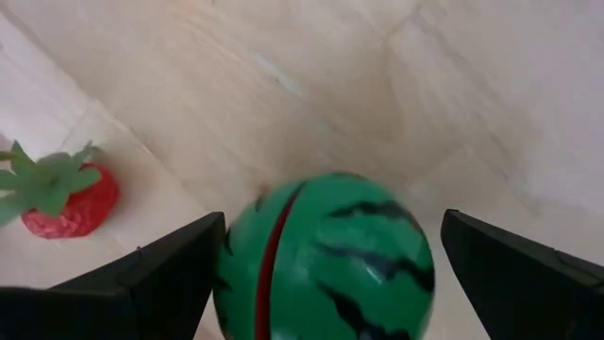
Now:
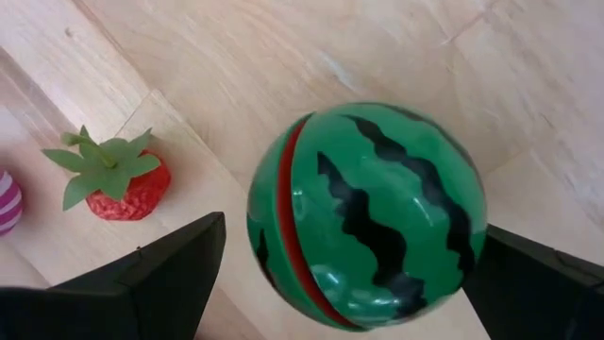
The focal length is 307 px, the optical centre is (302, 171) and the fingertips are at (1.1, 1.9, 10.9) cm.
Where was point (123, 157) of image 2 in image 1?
[60, 172]
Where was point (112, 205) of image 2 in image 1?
[51, 223]
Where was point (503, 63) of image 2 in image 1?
[434, 62]
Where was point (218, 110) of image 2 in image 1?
[163, 118]
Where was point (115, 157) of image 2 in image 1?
[52, 173]
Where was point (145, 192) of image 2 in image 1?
[88, 207]
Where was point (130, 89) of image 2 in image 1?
[70, 101]
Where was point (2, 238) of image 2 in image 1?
out of view
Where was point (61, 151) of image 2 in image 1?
out of view
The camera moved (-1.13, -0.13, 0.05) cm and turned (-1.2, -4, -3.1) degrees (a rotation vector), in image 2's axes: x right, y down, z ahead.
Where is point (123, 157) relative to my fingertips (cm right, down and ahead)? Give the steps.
Match in image 1: (60, 172)
Lens distortion: small
Without the rotation = (60, 172) rotated by (1.2, 4, 3.1) degrees = (93, 154)
Shift in x = 93 - 123 = -30 px
Pixels from centre = 93 - 302 = -209 px
Depth = (focal length * move right - pixels from centre * move ahead) / shift = (307 * (-1.13) - (-209) * 0.05) / (-30) = (-346.91 - (-10.45)) / (-30) = -336.46 / (-30) = 11.2 cm
Right of the camera = (x - centre x) * depth / focal length = (123 - 302) * 11.2 / 307 = -6.5 cm
Down from the camera = (y - centre y) * depth / focal length = (157 - 171) * 11.2 / 307 = -0.5 cm
From the fingertips = (right, down, depth) - fingertips = (-6.5, -0.5, 11.2) - (1.1, 1.9, 10.9) = (-7.6, -2.4, 0.3) cm
Between the fingers? no
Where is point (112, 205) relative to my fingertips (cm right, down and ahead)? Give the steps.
Match in image 1: (51, 223)
Lens distortion: small
Without the rotation = (51, 223) rotated by (1.2, 4, 3.1) degrees = (83, 202)
Shift in x = 83 - 112 = -29 px
Pixels from centre = 83 - 302 = -219 px
Depth = (focal length * move right - pixels from centre * move ahead) / shift = (307 * (-1.13) - (-219) * 0.05) / (-29) = (-346.91 - (-10.95)) / (-29) = -335.96 / (-29) = 11.6 cm
Right of the camera = (x - centre x) * depth / focal length = (112 - 302) * 11.6 / 307 = -7.2 cm
Down from the camera = (y - centre y) * depth / focal length = (205 - 171) * 11.6 / 307 = 1.3 cm
From the fingertips = (right, down, depth) - fingertips = (-7.2, 1.3, 11.6) - (1.1, 1.9, 10.9) = (-8.3, -0.6, 0.7) cm
Between the fingers? no
